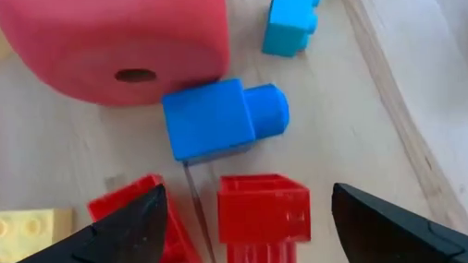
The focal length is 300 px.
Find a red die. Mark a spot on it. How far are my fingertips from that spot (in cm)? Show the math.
Where the fingertips would meet: pixel (257, 202), depth ≈ 10.9 cm
Red die: pixel (121, 44), depth ≈ 10.2 cm
Ahead = object depth - fingertip depth = 10.2 - 10.9 = -0.7 cm
Right of the fingertips ≈ -4.7 cm
Down from the fingertips ≈ -5.5 cm
Straight-line distance = sqrt(ahead^2 + right^2 + down^2) = sqrt((-0.7)^2 + (-4.7)^2 + (-5.5)^2) = 7.3 cm
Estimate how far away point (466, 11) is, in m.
0.18
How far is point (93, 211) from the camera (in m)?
0.13
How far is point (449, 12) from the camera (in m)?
0.18
